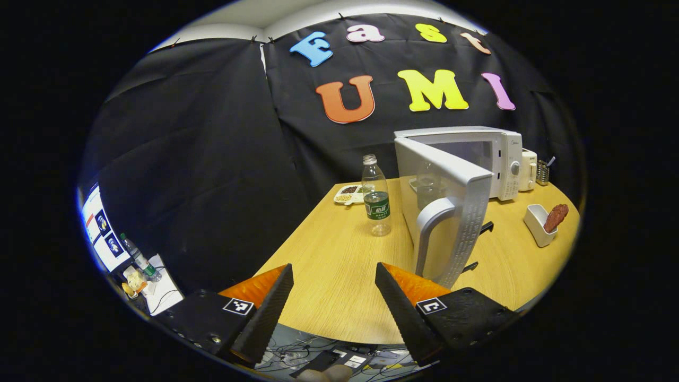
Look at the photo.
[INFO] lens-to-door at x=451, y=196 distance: 13.3cm
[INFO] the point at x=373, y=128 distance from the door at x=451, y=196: 72.5cm
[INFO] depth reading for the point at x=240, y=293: 8.2cm
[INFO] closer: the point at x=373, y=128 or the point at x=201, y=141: the point at x=201, y=141
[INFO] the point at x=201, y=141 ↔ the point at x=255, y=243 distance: 61.6cm
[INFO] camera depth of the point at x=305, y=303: 24.9cm
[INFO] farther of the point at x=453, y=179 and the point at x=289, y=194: the point at x=289, y=194
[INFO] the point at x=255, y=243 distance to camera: 74.8cm
